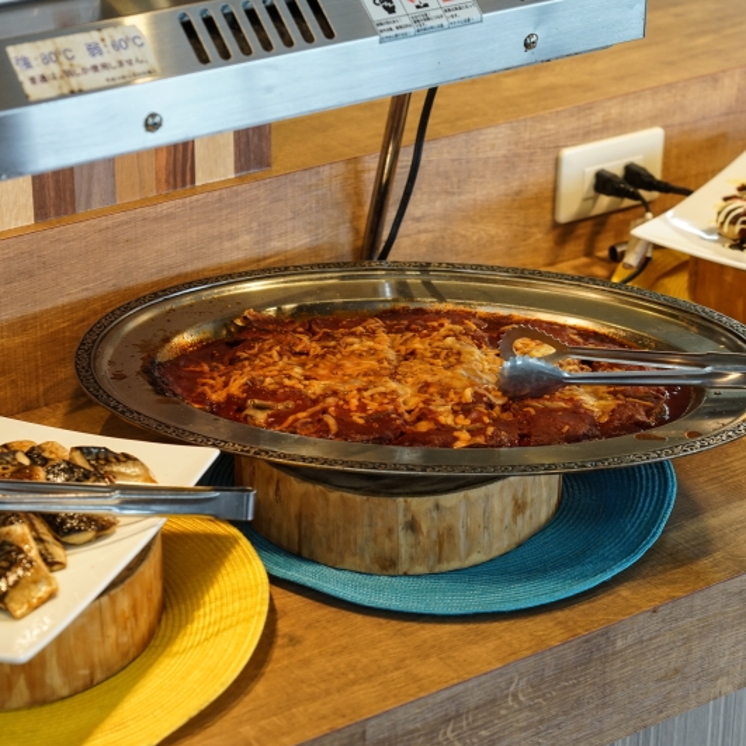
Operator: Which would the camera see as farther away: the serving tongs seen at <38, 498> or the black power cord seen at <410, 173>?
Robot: black power cord
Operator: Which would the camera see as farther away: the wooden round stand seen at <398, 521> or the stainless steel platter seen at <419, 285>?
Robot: stainless steel platter
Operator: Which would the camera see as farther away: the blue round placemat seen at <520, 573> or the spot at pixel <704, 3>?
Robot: spot at pixel <704, 3>
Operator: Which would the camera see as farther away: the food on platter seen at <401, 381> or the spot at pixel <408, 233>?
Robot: spot at pixel <408, 233>
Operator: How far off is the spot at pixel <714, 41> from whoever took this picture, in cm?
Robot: 219.1
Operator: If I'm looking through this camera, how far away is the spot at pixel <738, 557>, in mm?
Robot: 1572
